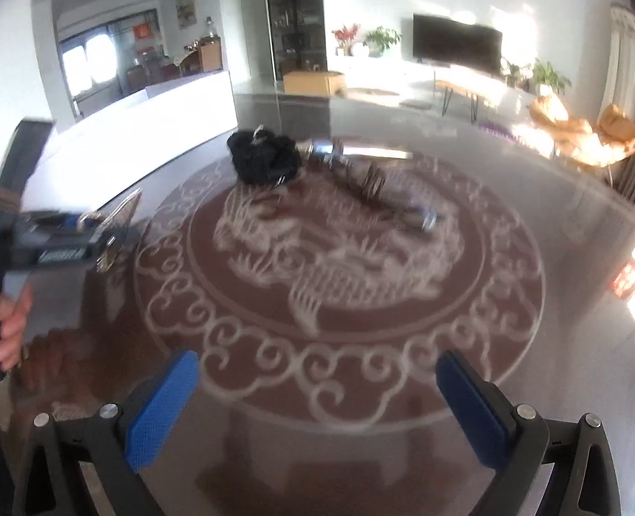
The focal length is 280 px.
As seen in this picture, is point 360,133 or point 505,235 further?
point 360,133

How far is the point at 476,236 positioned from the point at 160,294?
243 mm

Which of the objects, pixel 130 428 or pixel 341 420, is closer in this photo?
pixel 130 428

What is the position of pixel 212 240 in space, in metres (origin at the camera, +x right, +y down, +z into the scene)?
(-0.083, -0.014, 0.213)

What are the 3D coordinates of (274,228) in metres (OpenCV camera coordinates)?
(-0.033, -0.023, 0.217)

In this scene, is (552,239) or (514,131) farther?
(514,131)

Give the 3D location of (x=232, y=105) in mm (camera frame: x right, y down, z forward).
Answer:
(-138, -251, 402)

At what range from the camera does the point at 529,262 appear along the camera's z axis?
0.179m

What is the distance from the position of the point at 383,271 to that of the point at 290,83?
304.0 centimetres

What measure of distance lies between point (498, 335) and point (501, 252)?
78mm

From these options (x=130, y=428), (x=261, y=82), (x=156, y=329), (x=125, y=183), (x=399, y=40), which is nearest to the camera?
(x=130, y=428)

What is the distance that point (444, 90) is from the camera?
6.871ft

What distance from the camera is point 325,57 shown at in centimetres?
255.7

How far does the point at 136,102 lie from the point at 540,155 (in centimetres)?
80.1

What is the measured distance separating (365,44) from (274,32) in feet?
3.916

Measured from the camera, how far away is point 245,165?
0.257 metres

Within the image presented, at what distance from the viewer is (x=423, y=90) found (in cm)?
224.0

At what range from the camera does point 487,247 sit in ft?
0.631

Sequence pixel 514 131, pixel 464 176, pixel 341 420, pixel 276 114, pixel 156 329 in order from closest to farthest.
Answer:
pixel 341 420, pixel 156 329, pixel 464 176, pixel 276 114, pixel 514 131

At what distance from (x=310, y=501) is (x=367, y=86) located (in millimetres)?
3128

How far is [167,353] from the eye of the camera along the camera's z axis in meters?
0.144

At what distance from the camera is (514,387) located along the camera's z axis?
116 mm

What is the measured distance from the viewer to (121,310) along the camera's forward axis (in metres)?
0.167
